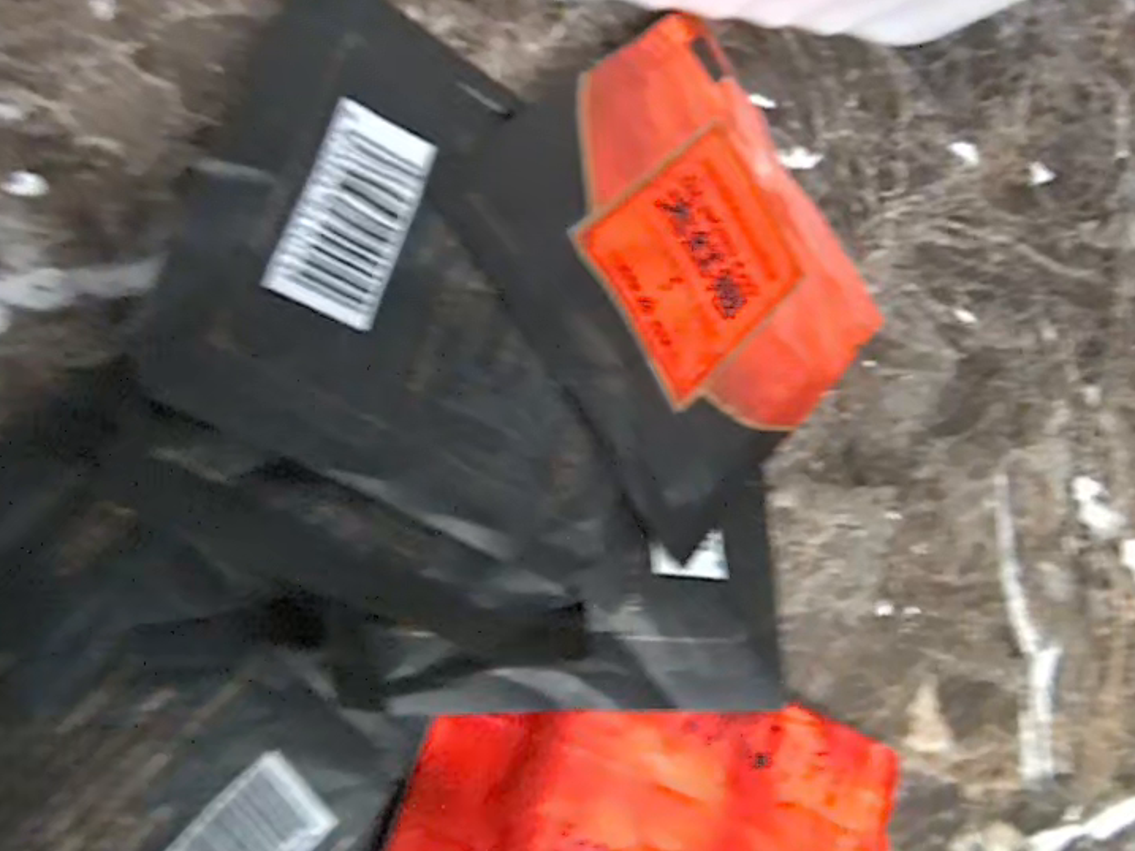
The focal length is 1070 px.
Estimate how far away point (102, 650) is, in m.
0.16
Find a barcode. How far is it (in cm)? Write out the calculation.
Location: (347, 220)
Opposite edges: (313, 308), (393, 124)
Span in the image = √((393 − 313)² + (308 − 124)²) = 201 px
Real span ≈ 3.3 cm
Depth = focal length × real span / span in the image = 1070 × 3.3 / 201 = 17.6 cm
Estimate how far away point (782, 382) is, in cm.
21.9
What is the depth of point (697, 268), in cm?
20.7
